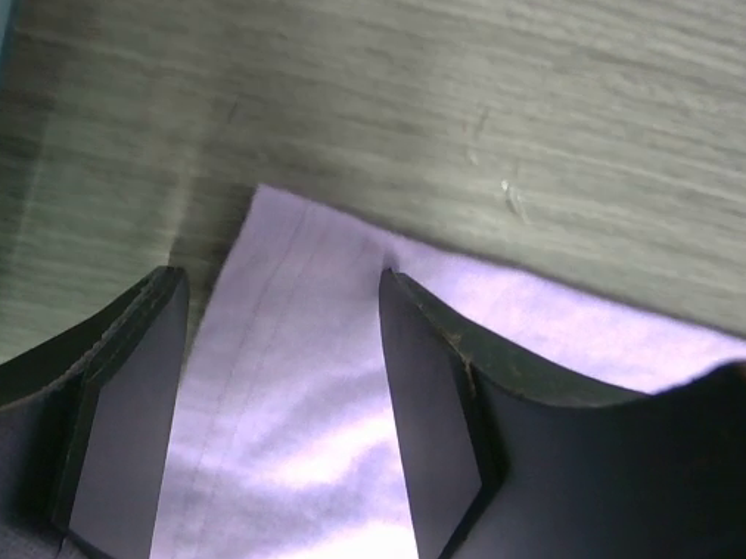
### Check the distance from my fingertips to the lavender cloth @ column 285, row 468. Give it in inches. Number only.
2.3

